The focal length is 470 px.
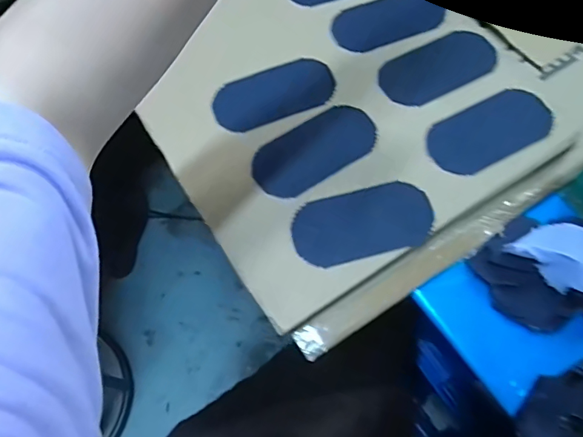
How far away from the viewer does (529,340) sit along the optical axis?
430mm

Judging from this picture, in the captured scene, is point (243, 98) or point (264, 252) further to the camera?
point (243, 98)

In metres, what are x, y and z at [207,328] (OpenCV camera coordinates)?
(-0.207, 0.272, 1.157)

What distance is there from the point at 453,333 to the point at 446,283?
0.152 feet

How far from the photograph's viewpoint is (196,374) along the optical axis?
3.650 feet

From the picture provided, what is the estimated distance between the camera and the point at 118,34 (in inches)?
9.51

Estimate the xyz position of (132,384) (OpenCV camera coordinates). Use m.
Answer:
(-0.383, 0.400, 1.128)

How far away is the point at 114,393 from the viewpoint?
41.90 inches

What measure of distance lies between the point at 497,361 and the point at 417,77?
29.7cm

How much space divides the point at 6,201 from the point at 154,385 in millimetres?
1025

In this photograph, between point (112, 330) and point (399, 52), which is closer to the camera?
point (399, 52)

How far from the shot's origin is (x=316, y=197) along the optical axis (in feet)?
1.48

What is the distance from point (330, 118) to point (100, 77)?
0.28 m

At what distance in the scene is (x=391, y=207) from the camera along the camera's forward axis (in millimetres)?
442

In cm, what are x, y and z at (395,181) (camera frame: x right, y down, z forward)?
(10.1, -3.5, 45.3)

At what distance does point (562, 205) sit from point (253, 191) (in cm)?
32.0

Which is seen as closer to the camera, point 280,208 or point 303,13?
point 280,208

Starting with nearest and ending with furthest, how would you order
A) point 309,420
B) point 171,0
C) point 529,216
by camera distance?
point 171,0, point 529,216, point 309,420

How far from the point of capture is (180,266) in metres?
1.25

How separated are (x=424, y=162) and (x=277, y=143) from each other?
0.15 meters

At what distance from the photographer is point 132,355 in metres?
1.16

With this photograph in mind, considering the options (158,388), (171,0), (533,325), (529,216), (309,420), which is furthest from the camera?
(158,388)

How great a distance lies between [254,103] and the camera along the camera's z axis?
1.607 ft
